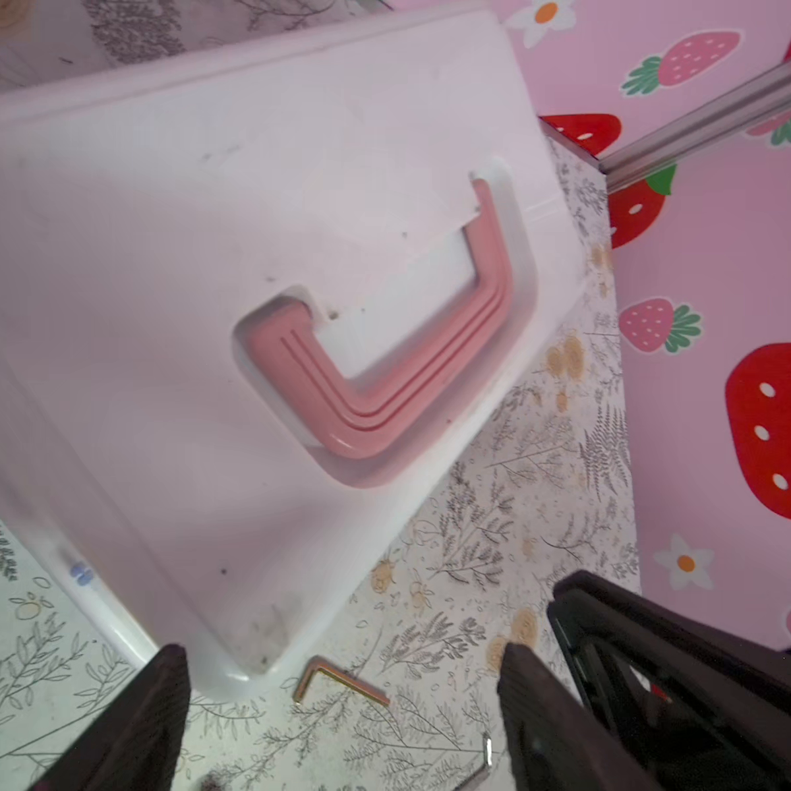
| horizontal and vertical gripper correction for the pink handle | right: 0.005 m, then up: 0.023 m |
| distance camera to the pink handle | 0.138 m |
